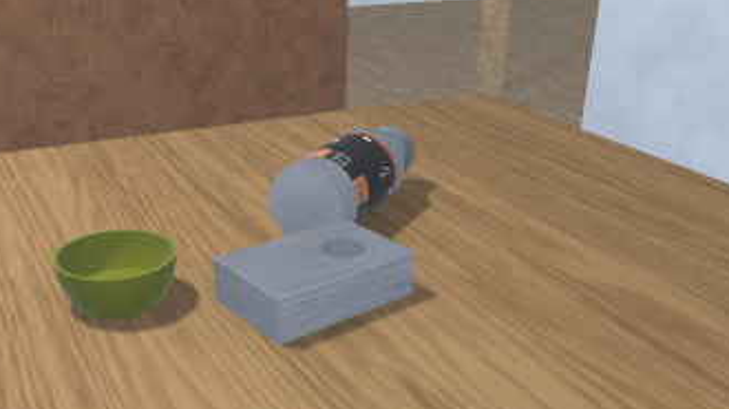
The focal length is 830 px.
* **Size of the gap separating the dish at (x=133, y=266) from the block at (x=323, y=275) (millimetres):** 16
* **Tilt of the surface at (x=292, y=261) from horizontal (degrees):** 0
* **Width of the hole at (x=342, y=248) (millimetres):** 21
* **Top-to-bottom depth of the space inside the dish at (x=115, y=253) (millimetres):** 17
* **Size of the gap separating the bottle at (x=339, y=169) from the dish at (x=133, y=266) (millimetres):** 67
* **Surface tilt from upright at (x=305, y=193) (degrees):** 0
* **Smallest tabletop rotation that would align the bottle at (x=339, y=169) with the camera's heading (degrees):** 25
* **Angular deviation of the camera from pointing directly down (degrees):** 68
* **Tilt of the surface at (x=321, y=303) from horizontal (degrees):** 90
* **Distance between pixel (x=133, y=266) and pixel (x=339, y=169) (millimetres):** 111
